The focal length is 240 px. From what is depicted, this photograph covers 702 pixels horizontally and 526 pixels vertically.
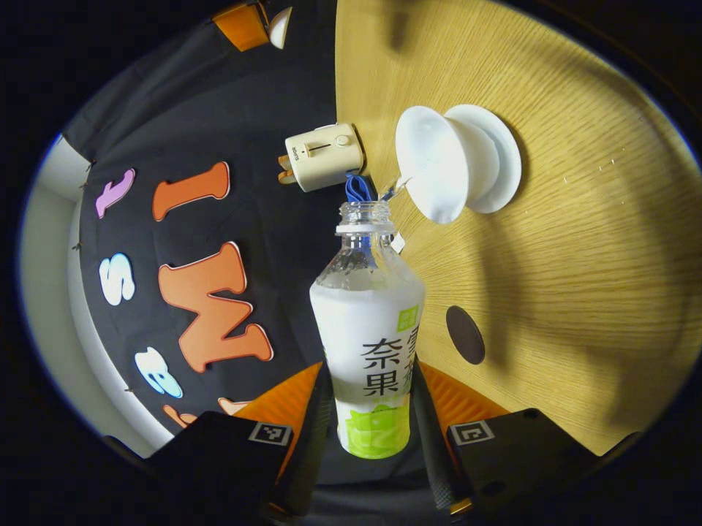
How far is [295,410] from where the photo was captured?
86 mm

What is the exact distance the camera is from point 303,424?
0.075 m

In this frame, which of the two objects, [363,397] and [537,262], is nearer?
[363,397]

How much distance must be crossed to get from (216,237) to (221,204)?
11.4 cm

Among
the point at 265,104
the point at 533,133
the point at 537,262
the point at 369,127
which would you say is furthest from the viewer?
the point at 265,104

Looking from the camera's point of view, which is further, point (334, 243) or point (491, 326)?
point (334, 243)

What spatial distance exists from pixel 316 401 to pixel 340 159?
48.3cm

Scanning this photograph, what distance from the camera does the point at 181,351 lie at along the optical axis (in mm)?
555

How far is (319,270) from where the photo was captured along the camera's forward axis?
62.2 centimetres

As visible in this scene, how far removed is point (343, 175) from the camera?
0.517m

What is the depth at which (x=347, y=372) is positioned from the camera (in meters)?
0.104

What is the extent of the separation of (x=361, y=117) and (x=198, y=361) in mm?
862

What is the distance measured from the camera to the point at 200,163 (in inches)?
23.38

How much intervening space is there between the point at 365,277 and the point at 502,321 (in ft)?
0.613

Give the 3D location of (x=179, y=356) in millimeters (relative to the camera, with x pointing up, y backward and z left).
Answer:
(-341, -558, 575)

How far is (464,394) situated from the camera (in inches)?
3.56

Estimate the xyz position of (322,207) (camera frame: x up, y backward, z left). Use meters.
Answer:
(0.178, -0.645, 0.083)

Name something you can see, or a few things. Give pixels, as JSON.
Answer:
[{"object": "water bottle", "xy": [368, 321]}, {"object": "white teacup", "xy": [438, 164]}, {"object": "dark round coaster", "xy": [464, 334]}]
